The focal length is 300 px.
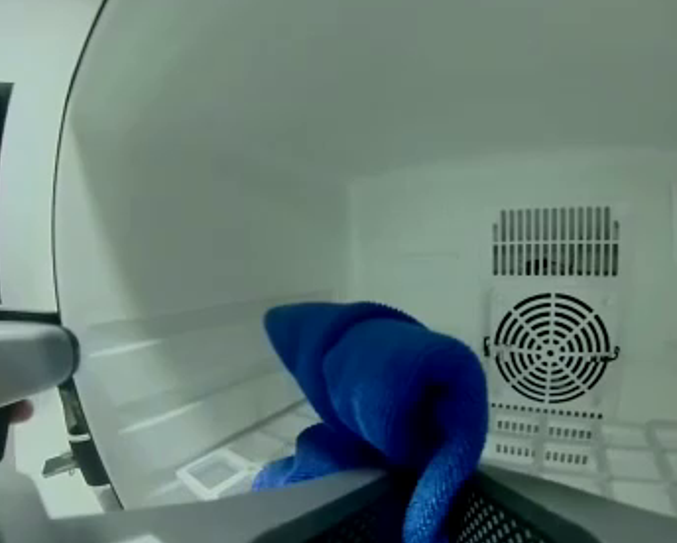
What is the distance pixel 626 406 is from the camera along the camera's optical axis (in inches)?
4.92

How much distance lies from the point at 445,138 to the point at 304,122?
0.086 m

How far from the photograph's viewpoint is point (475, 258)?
0.658 ft

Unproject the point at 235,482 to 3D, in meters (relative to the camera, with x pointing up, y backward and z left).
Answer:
(-0.106, -0.137, 0.061)

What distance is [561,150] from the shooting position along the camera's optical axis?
15.5cm

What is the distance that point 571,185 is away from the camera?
15.5cm

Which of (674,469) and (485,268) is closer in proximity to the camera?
(674,469)

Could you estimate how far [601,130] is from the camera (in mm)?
123

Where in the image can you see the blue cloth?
(384, 380)

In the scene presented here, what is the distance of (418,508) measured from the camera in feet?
0.223

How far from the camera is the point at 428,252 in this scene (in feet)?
0.734

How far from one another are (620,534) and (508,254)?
0.181 meters

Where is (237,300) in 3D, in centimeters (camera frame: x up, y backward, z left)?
(-1.7, -19.4, 6.4)

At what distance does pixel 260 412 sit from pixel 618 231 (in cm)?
27.1

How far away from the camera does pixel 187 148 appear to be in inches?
6.62

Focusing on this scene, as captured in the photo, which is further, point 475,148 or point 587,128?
point 475,148

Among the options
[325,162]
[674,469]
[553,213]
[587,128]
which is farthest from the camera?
[325,162]

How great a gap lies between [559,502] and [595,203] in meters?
0.183
